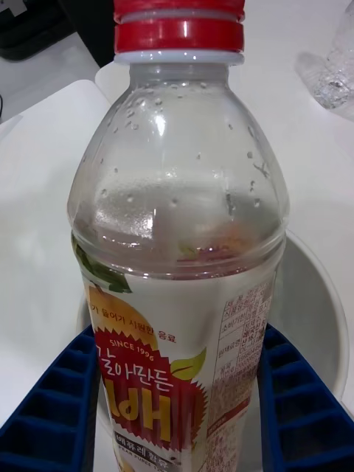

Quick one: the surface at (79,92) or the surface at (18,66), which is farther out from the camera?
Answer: surface at (18,66)
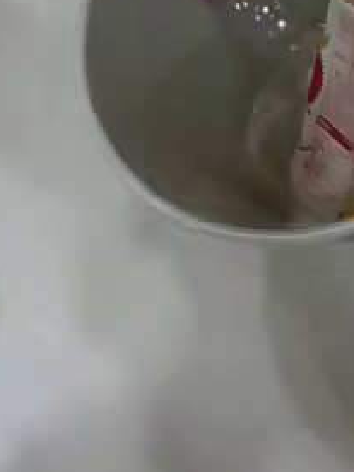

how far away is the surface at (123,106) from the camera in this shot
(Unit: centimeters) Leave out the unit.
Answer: 35.2
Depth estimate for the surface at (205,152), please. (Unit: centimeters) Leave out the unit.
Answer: 43.9
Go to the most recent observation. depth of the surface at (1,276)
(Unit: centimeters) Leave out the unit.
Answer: 58.8
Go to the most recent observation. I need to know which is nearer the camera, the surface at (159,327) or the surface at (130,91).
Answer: surface at (130,91)
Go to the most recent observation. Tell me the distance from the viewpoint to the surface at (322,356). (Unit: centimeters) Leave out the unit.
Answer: 49.0
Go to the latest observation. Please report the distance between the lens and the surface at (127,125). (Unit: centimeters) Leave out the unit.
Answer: 34.9
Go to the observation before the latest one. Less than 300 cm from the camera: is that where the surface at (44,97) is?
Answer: yes
